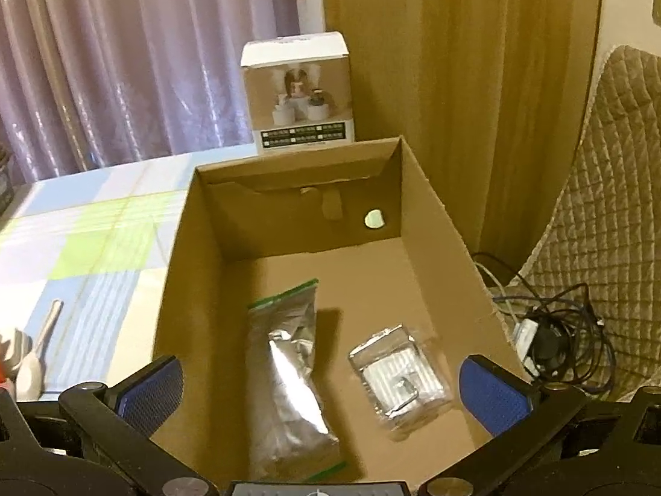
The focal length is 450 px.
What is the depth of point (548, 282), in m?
0.811
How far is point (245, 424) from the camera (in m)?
0.357
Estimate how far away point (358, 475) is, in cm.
31.7
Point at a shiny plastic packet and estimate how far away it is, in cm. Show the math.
Pixel: (407, 390)
Edge pixels: (369, 396), (432, 363)
Size in pixels = sqrt((432 - 369)^2 + (396 - 363)^2) = 71 px
Physical size ≈ 5.9 cm
Depth = focal length * physical size / size in pixels = 450 * 5.9 / 71 = 37.4 cm
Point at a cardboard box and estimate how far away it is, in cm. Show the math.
Pixel: (296, 79)
Edge pixels: (246, 97), (350, 86)
Size in pixels = sqrt((350 - 246)^2 + (97 - 86)^2) = 105 px
Physical size ≈ 12.8 cm
Depth = focal length * physical size / size in pixels = 450 * 12.8 / 105 = 54.9 cm
